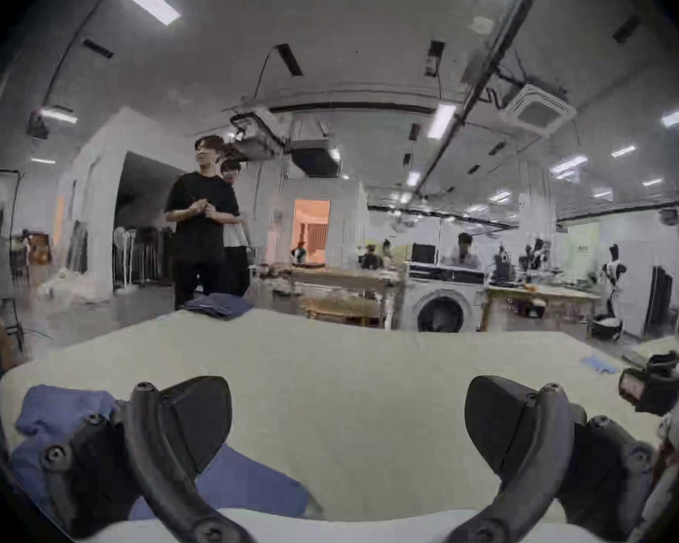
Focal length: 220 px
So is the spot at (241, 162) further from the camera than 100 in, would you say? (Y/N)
Y

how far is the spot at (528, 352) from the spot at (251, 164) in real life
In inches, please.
around 289.3 in

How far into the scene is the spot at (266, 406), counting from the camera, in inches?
around 15.1 in

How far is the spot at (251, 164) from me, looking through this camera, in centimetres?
around 594.6 cm

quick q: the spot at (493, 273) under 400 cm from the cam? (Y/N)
Y

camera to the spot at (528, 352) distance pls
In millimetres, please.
around 640 mm

